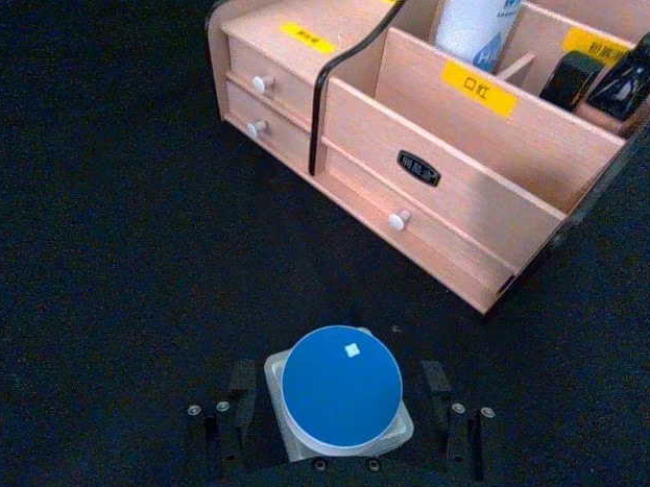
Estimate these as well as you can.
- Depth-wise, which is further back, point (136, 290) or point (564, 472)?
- Point (136, 290)
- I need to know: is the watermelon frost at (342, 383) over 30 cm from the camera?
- No
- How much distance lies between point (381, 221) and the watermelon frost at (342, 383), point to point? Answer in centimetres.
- 14.6 cm
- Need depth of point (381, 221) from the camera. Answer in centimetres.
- 30.0 cm
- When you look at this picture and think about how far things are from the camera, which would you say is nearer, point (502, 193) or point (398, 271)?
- Point (502, 193)
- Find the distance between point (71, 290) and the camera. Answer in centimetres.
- 25.9 cm
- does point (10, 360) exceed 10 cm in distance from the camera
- Yes
